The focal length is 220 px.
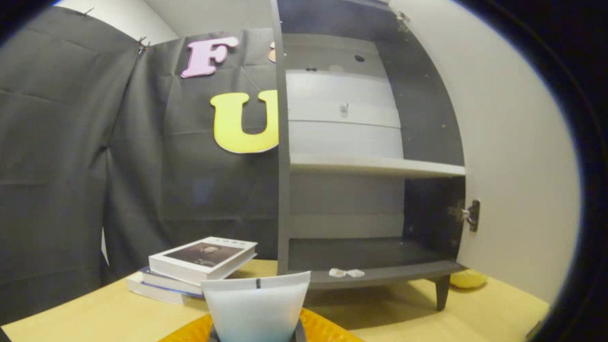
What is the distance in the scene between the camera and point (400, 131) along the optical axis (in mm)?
608

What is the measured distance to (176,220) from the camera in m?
0.671

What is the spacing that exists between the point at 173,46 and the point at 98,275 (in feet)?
4.214

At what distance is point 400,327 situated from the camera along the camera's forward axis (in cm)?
28.0

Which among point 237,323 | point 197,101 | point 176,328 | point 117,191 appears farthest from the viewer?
point 197,101

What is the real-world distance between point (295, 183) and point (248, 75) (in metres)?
0.614

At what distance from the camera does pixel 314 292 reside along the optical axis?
0.440 meters

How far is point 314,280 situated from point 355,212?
1.017ft

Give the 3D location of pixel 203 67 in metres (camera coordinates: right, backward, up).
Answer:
(-0.413, -0.823, 0.562)

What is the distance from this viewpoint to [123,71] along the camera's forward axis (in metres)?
0.703

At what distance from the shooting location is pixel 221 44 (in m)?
0.870

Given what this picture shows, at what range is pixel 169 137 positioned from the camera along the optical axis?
0.720 meters

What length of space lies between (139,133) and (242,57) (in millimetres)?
594

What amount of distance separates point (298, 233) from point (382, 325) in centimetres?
32.4

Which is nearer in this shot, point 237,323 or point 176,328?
point 237,323

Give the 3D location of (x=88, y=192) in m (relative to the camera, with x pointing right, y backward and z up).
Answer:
(-0.764, -0.496, -0.048)

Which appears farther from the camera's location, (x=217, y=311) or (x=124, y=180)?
(x=124, y=180)

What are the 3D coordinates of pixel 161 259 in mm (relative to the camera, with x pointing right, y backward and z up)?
(-275, -323, -193)

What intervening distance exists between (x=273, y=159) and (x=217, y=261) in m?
0.460

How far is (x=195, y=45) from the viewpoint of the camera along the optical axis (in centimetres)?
84.9

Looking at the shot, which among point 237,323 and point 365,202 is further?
point 365,202

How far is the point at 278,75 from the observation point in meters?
0.308

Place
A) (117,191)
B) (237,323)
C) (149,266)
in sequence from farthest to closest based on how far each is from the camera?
(117,191), (149,266), (237,323)
